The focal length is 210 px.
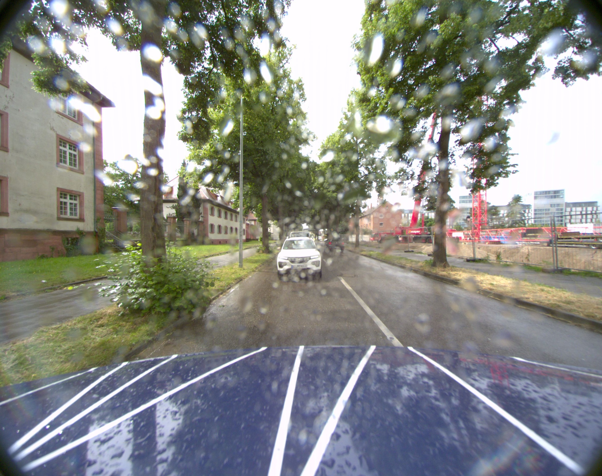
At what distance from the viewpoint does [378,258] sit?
14230mm

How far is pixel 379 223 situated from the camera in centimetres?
6764

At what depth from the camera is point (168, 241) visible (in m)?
23.7

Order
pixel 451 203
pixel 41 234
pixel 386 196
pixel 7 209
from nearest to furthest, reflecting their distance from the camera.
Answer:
pixel 451 203
pixel 7 209
pixel 41 234
pixel 386 196

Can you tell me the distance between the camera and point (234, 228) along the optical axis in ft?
151

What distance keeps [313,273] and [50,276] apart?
8.81 metres

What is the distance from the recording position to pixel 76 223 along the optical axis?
46.3 ft

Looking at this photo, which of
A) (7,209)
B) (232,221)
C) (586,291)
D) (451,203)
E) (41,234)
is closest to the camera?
(586,291)

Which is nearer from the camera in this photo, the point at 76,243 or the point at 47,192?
the point at 47,192

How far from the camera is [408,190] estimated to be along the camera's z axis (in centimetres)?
1032

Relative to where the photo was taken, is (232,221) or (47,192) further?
(232,221)

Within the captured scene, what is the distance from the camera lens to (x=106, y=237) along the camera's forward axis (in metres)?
16.6

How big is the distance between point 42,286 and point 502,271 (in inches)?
615

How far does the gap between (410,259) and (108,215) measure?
22.7 meters

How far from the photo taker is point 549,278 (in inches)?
279

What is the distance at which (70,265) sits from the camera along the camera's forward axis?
932 cm

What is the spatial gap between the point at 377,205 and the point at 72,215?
76.2m

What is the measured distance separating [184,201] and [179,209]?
1.38 meters

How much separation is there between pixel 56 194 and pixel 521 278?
2372 cm

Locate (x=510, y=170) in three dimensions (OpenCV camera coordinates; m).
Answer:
(7.13, -2.39, 7.22)

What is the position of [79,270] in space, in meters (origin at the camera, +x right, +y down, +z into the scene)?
(-8.48, 1.15, 8.06)

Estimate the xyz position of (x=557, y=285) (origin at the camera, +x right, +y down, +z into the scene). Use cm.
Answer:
(741, 130, 614)

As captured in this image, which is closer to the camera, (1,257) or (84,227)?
(1,257)
